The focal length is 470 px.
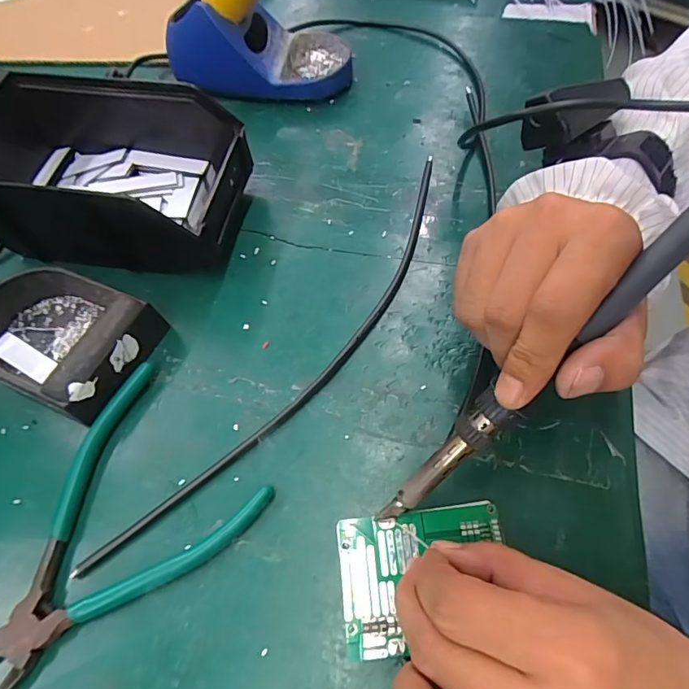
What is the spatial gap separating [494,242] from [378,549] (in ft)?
0.52

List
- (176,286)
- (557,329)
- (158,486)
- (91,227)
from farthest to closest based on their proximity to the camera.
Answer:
(176,286), (91,227), (158,486), (557,329)

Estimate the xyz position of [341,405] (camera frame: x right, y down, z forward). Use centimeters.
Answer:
(-0.1, 3.6, 27.9)

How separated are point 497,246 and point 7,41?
0.54m

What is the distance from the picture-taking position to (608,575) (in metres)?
0.22

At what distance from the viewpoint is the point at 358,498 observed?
25.3cm

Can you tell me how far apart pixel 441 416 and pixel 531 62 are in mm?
346

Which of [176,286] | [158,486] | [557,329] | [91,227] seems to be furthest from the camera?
[176,286]

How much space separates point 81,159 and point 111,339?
7.03 inches

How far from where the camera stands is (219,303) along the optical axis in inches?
12.66

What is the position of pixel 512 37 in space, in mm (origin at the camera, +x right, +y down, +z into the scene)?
(158, -288, 437)

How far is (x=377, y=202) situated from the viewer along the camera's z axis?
13.86 inches

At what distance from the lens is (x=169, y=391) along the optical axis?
0.956ft

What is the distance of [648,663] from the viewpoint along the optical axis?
153 mm

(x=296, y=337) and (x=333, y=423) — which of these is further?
(x=296, y=337)

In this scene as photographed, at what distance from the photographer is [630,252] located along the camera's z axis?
0.18 metres

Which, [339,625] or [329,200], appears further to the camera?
[329,200]

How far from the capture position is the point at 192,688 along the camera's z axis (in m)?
0.22

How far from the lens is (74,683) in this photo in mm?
225

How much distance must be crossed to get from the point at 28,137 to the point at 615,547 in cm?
46.7

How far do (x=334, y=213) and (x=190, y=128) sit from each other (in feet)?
0.41

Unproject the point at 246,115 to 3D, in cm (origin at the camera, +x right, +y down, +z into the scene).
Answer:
(-8.4, -19.7, 41.1)

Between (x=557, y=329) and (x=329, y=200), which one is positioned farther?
(x=329, y=200)
